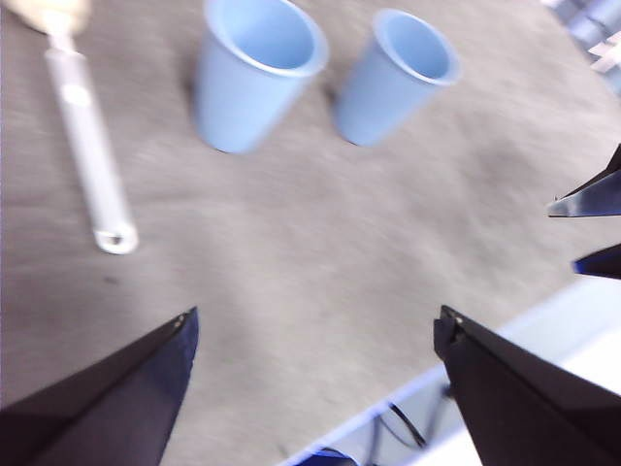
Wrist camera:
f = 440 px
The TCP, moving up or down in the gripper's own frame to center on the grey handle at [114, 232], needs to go 0.032 m down.
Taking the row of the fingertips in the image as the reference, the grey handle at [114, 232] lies above it.
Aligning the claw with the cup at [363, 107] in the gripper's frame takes 0.043 m right and 0.038 m up.
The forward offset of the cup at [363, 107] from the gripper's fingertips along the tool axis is 0.314 m.
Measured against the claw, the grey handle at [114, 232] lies left.
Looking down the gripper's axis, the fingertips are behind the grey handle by 0.164 m.
